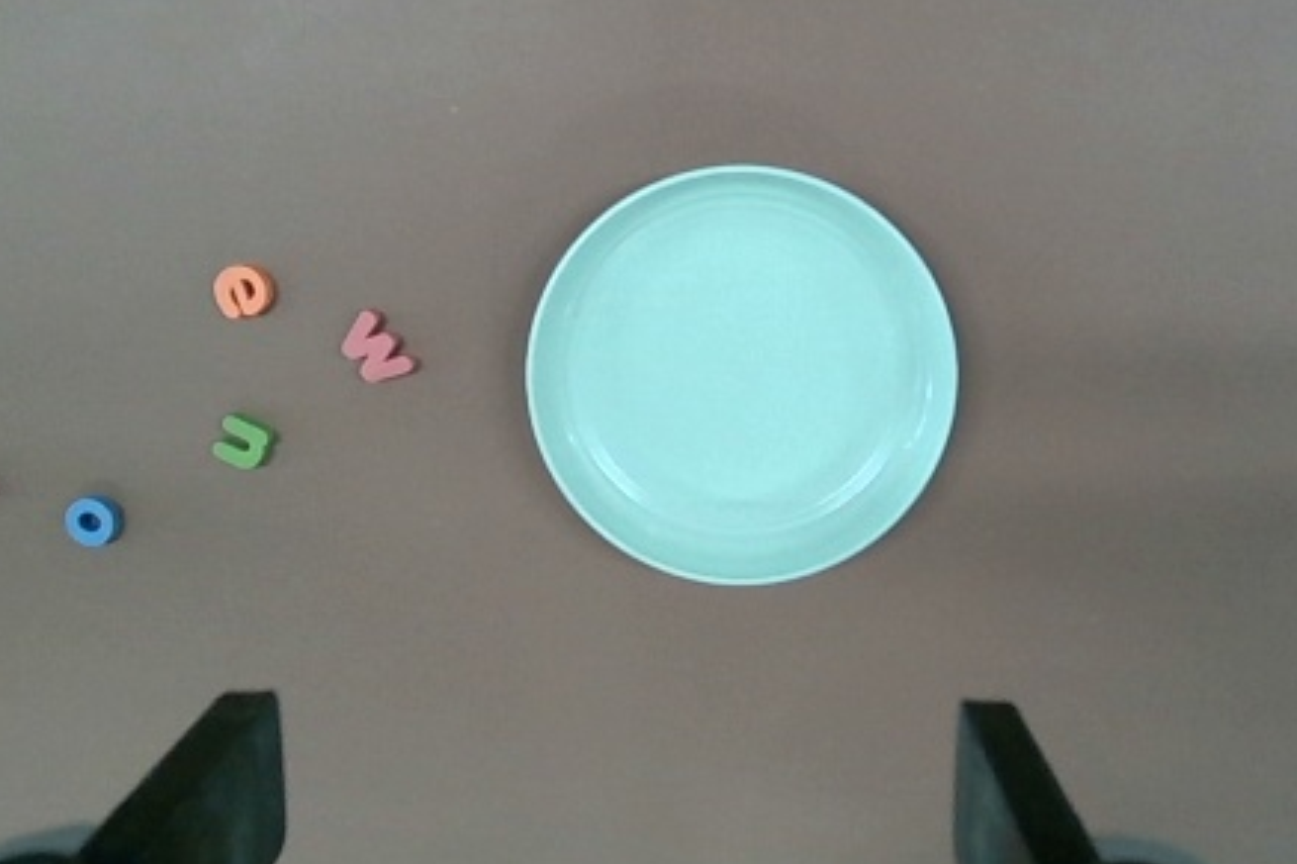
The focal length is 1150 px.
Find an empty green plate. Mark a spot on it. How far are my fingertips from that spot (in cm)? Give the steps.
Where the fingertips would meet: pixel (629, 725), depth ≈ 16.4 cm
Empty green plate: pixel (740, 375), depth ≈ 54.9 cm
Forward = object depth - fingertip depth = 54.9 - 16.4 = 38.5 cm
Right of the fingertips ≈ 2.8 cm
Down from the fingertips ≈ -2.7 cm
Distance = sqrt(forward^2 + right^2 + down^2) = sqrt(38.5^2 + 2.8^2 + (-2.7)^2) = 38.7 cm
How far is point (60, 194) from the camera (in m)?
0.552
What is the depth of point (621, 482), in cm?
55.8
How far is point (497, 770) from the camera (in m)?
0.597
